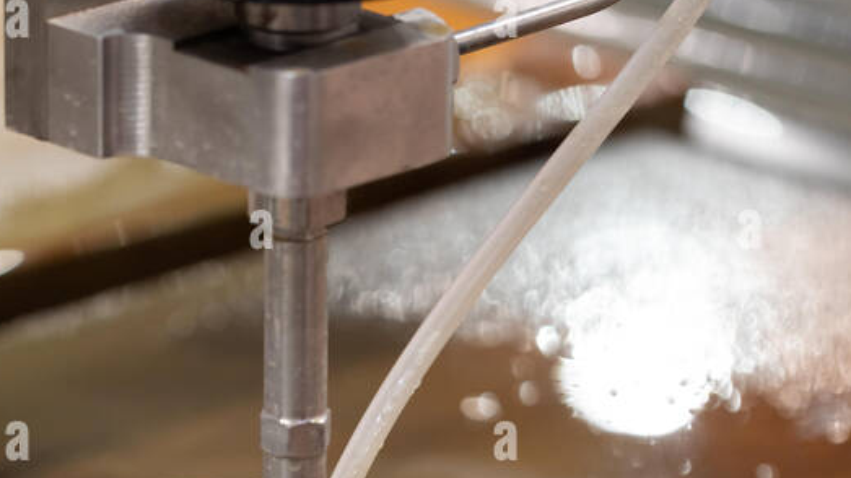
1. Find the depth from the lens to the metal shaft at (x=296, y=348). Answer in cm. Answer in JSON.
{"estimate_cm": 101.4}
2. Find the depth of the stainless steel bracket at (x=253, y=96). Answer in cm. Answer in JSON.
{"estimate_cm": 97.4}
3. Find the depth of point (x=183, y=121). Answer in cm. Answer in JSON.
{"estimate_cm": 99.4}
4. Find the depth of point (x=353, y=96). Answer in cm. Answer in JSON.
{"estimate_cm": 97.8}
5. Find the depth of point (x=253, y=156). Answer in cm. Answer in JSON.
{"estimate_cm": 98.1}
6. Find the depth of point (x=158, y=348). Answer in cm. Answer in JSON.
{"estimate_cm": 141.3}
